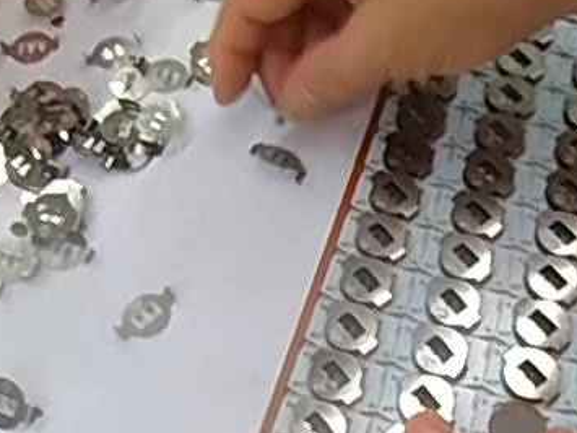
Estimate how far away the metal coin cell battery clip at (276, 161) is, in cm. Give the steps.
Edges: (253, 144), (306, 176)
Actual size ≈ 2.3 cm
Size in the image = √((306 − 253)² + (176 − 144)²) = 62 px
Focal length ≈ 930 px
Distance = focal length × actual size ÷ size in the image = 930 × 2.3 ÷ 62 = 34.5 cm
